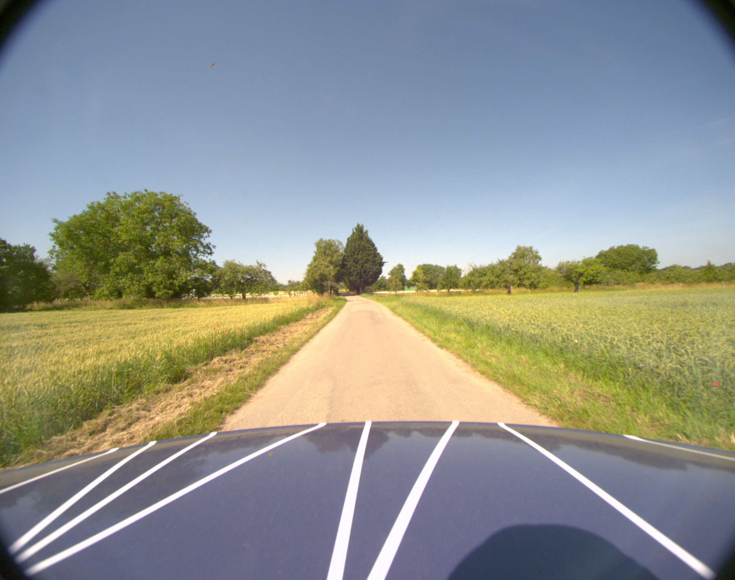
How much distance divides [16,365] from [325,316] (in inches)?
412

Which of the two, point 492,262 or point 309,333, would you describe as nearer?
point 309,333

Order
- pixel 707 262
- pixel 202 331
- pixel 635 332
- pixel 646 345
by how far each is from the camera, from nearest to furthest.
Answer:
pixel 646 345
pixel 635 332
pixel 202 331
pixel 707 262

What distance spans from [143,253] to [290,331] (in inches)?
1219

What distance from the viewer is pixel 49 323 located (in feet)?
46.6

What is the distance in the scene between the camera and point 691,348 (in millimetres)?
3861

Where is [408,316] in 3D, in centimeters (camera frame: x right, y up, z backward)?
(215, -127, -1413)

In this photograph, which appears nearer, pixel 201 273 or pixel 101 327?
pixel 101 327

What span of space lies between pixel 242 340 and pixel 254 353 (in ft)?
4.51

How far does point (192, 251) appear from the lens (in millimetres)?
36932

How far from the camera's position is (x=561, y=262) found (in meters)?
35.0

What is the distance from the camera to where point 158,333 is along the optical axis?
9004mm

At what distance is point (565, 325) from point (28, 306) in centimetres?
4452

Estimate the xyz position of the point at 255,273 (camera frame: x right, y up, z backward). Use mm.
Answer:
(-14683, 2500, -33374)

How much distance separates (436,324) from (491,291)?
132 feet

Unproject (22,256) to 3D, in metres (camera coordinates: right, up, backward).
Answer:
(-35.52, 3.73, -26.45)

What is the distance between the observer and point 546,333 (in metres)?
6.05

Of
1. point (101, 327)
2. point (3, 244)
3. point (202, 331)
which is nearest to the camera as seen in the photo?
point (202, 331)

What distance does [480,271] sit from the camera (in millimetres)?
35157

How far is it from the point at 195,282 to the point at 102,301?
9964 mm

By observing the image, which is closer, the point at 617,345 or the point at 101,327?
the point at 617,345

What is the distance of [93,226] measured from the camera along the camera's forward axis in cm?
2775

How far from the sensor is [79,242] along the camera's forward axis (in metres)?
27.3
